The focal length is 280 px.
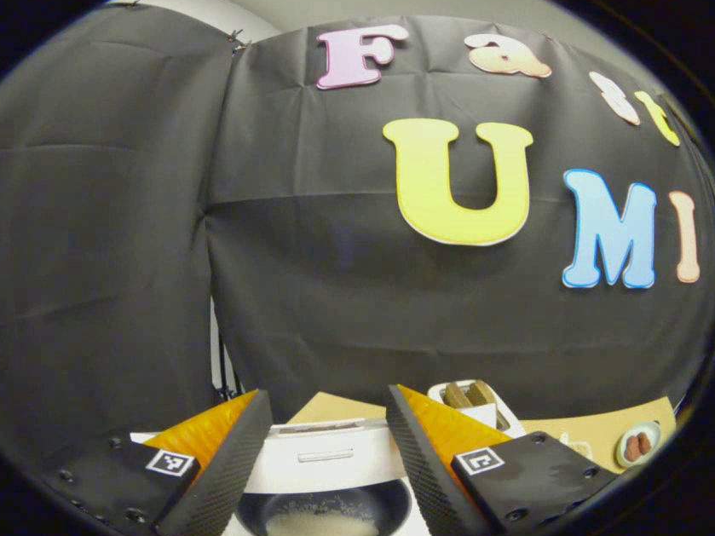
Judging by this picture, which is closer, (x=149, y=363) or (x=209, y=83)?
(x=149, y=363)

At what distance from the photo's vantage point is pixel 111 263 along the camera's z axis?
1.402ft

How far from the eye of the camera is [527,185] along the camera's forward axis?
0.499 m

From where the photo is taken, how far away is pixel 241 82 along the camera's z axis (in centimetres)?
70.0

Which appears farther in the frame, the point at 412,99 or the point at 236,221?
the point at 236,221

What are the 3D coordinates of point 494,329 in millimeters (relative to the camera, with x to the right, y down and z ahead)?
(318, 156, 554)

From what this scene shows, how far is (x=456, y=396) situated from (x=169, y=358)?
694 mm

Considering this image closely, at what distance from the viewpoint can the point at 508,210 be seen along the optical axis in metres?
0.518

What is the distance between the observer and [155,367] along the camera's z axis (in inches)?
20.34

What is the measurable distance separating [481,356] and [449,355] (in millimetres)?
78

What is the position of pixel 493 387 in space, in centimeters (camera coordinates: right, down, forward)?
(34.9, 33.2, 56.1)

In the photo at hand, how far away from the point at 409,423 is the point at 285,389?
73.3 cm

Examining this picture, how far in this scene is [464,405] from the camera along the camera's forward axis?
0.367 m

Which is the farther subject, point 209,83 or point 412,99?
point 209,83

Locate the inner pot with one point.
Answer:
[320, 527]

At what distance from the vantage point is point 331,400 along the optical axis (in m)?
0.643

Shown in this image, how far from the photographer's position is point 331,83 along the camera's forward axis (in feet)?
2.046

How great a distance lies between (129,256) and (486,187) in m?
0.842
